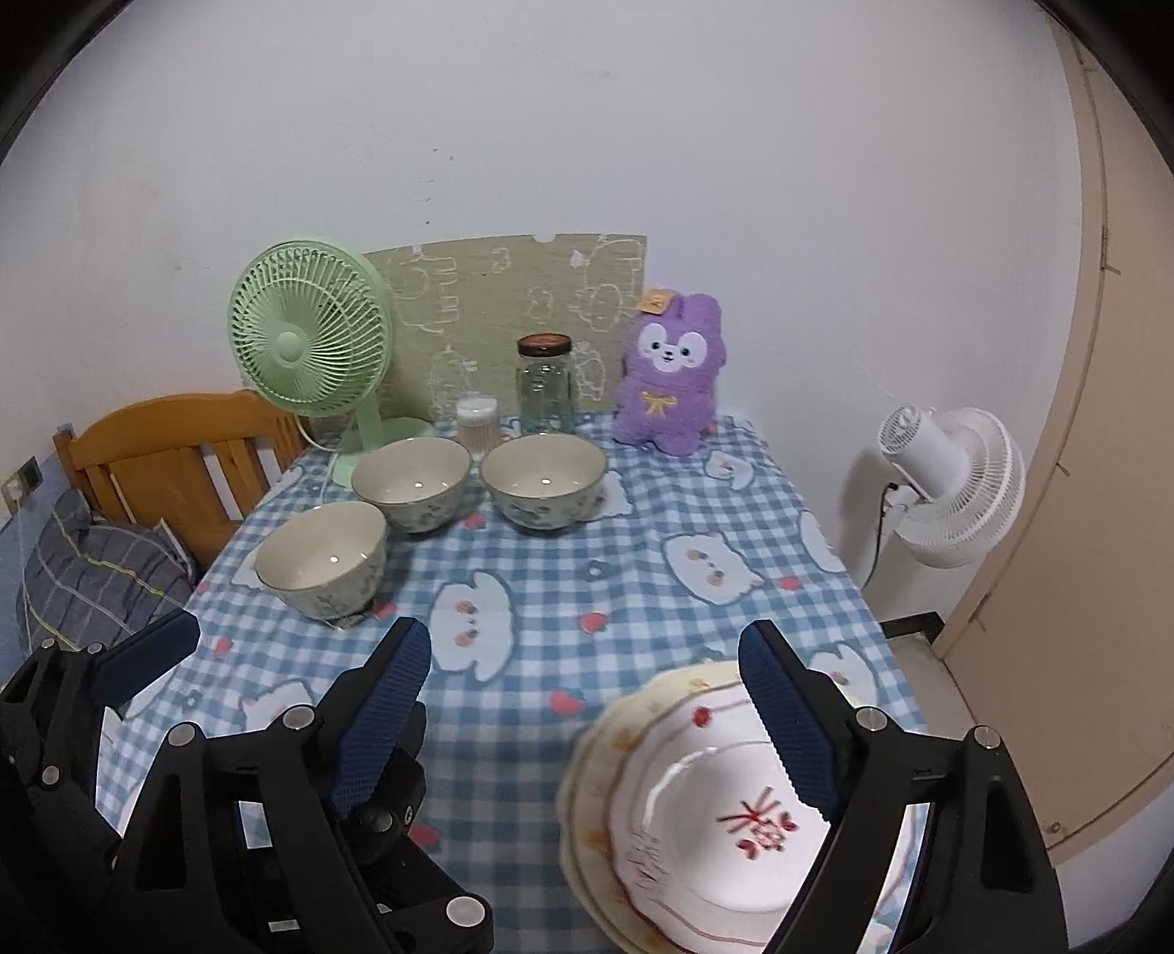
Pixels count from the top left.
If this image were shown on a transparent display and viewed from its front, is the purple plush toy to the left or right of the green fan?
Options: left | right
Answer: right
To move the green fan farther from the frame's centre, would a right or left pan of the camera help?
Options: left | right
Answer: right
